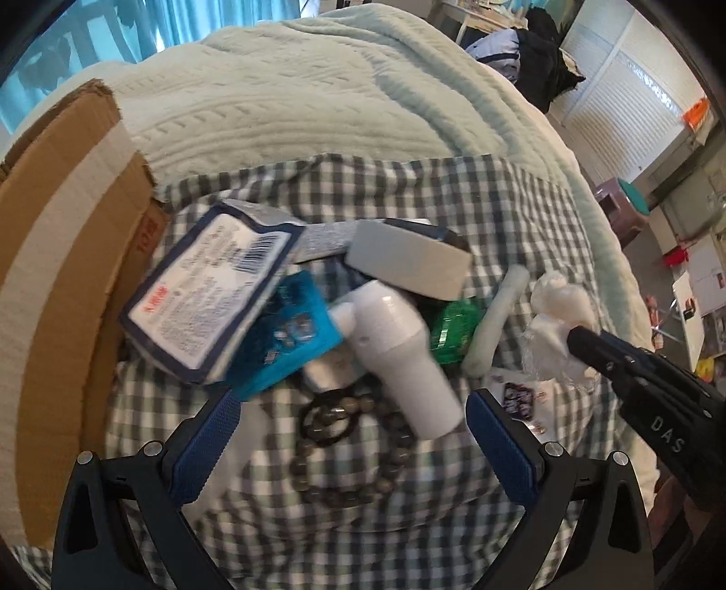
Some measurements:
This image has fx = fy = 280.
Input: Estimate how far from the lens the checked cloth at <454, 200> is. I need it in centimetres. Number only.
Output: 22.6
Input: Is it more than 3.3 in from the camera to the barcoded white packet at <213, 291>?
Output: yep
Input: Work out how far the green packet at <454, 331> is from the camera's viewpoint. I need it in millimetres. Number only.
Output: 174
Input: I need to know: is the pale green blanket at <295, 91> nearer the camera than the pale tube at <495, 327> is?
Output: nope
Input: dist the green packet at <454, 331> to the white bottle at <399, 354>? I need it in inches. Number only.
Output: 2.0
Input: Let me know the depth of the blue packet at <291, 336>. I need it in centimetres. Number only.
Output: 15.3
